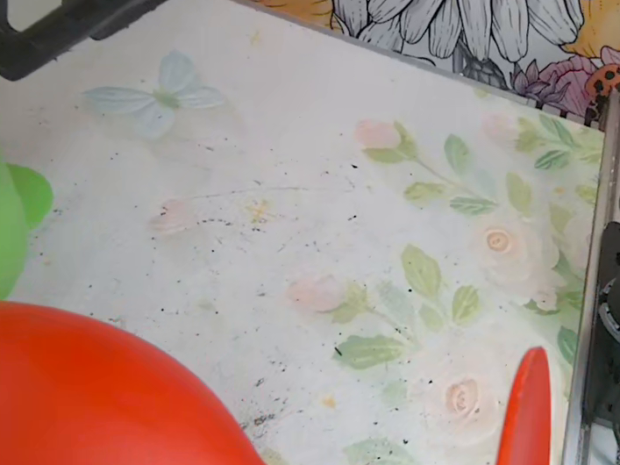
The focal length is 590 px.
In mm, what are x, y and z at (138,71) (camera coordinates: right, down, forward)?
(-146, -137, 637)

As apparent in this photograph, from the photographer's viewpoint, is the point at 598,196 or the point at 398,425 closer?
the point at 398,425

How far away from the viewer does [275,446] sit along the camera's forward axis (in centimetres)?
40.3

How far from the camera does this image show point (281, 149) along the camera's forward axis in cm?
57.6

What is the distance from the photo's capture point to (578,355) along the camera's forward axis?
17.06 inches

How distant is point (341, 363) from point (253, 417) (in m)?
0.068

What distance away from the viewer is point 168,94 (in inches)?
24.39

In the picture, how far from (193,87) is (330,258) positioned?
22.6cm

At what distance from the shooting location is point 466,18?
68.7cm

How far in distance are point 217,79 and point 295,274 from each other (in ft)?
0.764

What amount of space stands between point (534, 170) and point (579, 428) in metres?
0.260

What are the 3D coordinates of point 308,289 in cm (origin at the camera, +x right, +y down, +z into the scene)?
(0.3, 4.3, 48.0)

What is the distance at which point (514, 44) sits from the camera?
679 mm

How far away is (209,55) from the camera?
25.87 inches

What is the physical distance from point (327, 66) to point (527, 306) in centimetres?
32.8

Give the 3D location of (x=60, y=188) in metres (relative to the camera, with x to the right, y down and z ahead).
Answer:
(-0.181, -0.029, 0.545)

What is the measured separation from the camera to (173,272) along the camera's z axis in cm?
49.2

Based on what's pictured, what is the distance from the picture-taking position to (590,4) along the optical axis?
60.7 cm

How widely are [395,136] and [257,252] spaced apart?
0.601ft
